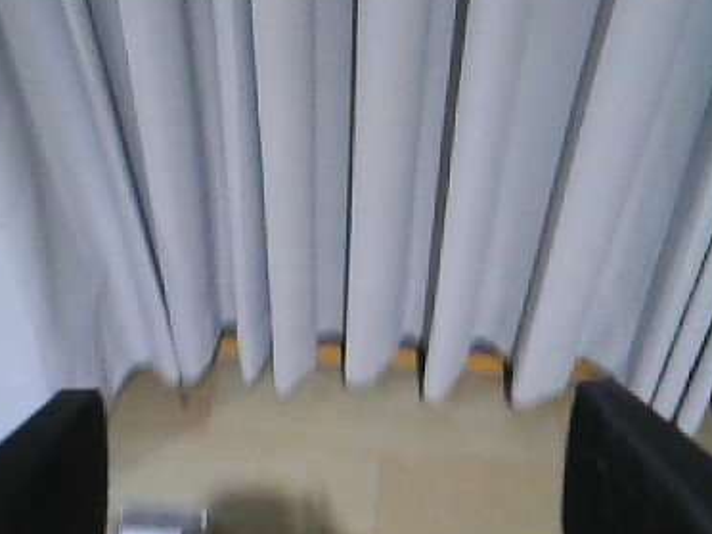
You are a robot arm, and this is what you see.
- How far from the camera would you say the spot at pixel x=56, y=374 is? [mm] Leave out the unit.
= 1134
- Give me the range from the camera to the spot at pixel x=397, y=211. [mm] Leave out the unit.
= 1119
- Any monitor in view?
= no
